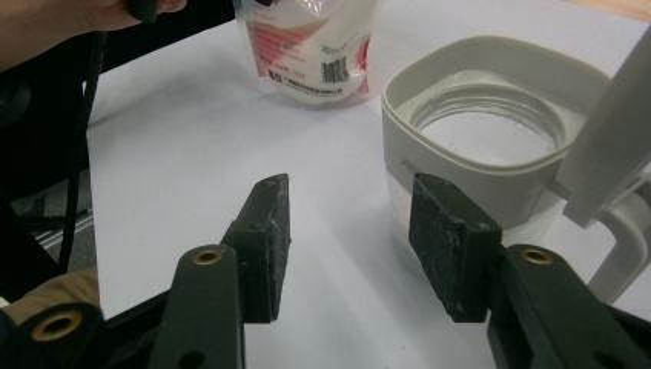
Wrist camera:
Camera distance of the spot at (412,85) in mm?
152
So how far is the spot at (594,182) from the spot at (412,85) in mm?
83
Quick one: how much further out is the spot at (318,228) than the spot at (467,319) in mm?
151
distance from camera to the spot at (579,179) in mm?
96
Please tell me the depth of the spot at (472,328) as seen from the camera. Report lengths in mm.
169
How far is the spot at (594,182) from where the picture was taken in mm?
92
